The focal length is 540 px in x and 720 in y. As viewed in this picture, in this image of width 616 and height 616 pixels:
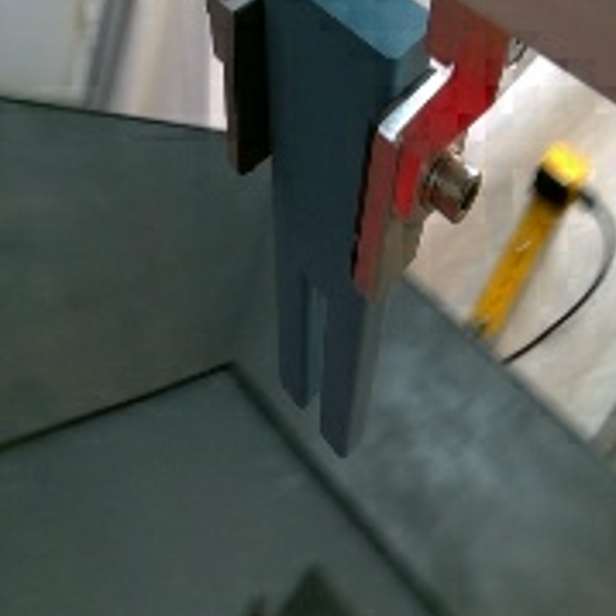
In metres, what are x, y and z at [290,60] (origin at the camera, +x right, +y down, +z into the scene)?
(-0.004, -0.046, 0.134)

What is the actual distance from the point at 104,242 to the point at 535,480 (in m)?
0.460

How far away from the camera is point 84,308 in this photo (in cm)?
47.2

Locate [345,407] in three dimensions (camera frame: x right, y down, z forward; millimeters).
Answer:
(14, 28, 203)

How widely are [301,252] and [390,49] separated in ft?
0.233

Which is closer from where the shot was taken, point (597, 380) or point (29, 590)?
point (29, 590)

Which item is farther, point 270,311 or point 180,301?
point 270,311

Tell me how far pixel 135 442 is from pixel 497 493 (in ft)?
1.177

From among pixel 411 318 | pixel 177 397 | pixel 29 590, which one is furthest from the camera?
pixel 411 318

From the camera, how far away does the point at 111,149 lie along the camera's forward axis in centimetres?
50.9

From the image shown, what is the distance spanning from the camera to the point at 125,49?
38.22 inches

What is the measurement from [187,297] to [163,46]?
50.4cm

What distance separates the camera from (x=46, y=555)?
0.373m

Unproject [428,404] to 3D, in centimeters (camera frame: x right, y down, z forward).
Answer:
(13.0, 7.9, 59.3)

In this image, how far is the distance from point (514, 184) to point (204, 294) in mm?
396

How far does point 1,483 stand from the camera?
1.288 ft

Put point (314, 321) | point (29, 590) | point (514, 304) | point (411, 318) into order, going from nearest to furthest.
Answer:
point (314, 321) → point (29, 590) → point (411, 318) → point (514, 304)

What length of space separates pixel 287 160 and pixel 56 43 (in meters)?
0.992

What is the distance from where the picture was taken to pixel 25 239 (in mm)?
433

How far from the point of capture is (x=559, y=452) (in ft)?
1.854

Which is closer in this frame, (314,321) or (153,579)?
(314,321)

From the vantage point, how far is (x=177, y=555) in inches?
16.79

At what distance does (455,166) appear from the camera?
0.367ft
